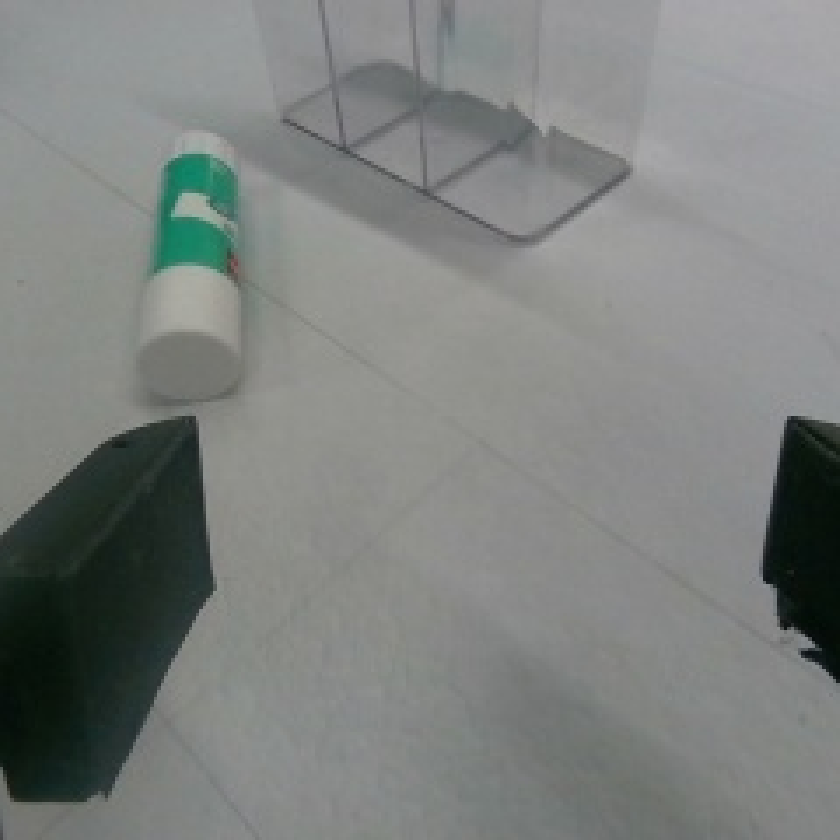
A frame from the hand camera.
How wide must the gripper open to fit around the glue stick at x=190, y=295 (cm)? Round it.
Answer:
Roughly 2 centimetres.
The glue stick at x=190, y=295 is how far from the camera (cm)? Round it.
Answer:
Roughly 19 centimetres.
